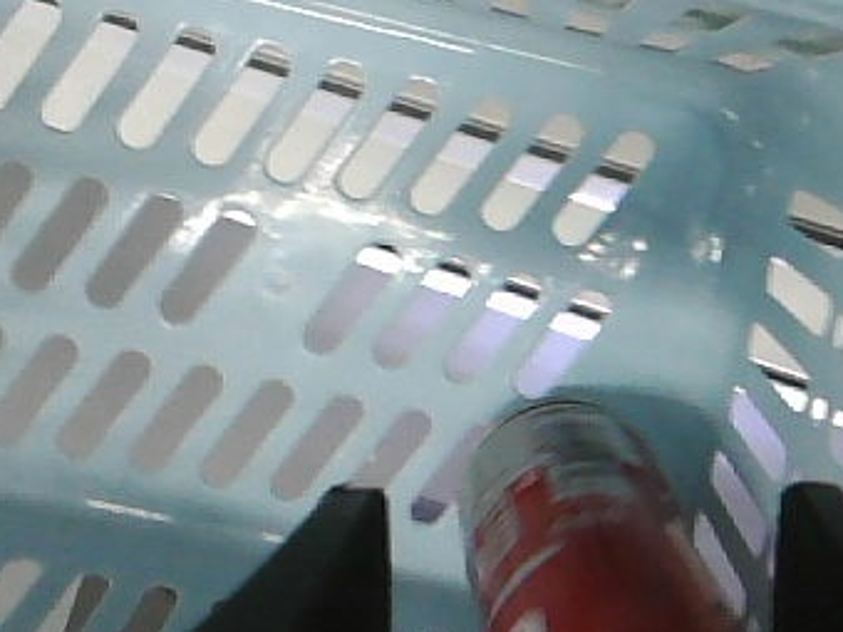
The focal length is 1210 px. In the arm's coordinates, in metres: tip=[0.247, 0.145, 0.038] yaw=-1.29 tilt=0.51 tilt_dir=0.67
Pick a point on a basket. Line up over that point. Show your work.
Basket: at (273, 117)
Spot straight below the gripper: (685, 497)
Error right in the image ≈ -0.103 m
Error up in the image ≈ 0.084 m
Image right, in the arm's axes = (cos(yaw), sin(yaw)) = (cos(-1.29), sin(-1.29)) = (0.277, -0.961)
Image up, in the arm's axes = (-sin(yaw), cos(yaw)) = (0.961, 0.277)
Move = error right × image right + error up × image up = -0.103 × (0.277, -0.961) + 0.084 × (0.961, 0.277) = (0.052, 0.122) m
New position = tip + move = (0.247, 0.145) + (0.052, 0.122) = (0.299, 0.267) m
Distance to move = √(0.052² + 0.122²) = 0.133 m
Lined up before the move (within 0.02 m)? 0.133 ≥ 0.02, so no
